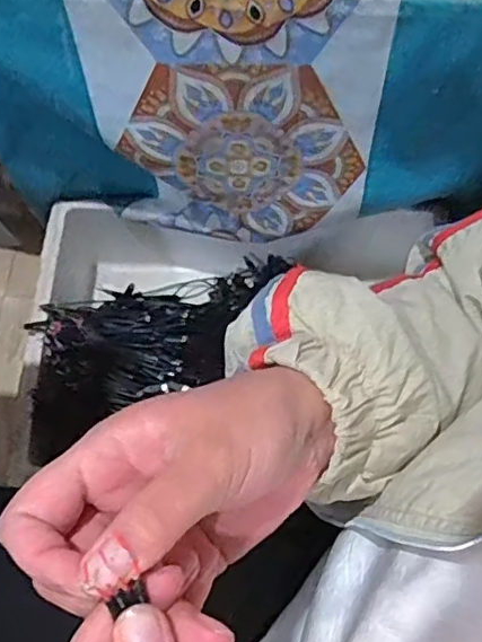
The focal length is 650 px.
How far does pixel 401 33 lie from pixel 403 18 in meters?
0.018

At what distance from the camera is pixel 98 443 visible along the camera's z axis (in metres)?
0.239

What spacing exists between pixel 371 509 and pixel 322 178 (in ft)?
1.931

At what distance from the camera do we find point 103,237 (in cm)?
107.5

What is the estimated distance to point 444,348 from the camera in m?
0.322

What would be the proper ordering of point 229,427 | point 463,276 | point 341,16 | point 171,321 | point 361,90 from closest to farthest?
point 229,427 → point 463,276 → point 341,16 → point 361,90 → point 171,321

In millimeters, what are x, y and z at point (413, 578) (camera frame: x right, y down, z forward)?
(74, 111, 265)

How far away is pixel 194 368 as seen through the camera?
31.71 inches

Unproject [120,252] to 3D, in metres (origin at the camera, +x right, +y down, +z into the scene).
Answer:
(-0.196, -0.109, 1.087)

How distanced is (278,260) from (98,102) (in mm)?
406

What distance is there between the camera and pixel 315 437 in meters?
0.270

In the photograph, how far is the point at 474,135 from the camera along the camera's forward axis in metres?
0.768

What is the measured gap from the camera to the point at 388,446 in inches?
11.32

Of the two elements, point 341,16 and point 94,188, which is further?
point 94,188

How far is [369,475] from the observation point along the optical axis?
29.6cm

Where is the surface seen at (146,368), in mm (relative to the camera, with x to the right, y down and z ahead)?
(-112, 59, 780)

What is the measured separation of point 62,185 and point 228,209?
235 millimetres

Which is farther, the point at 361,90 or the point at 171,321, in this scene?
the point at 171,321

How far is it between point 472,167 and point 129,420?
0.689 m

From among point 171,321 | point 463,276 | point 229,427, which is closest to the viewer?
point 229,427

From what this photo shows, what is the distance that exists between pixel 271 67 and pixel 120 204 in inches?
13.31

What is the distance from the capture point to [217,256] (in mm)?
1078
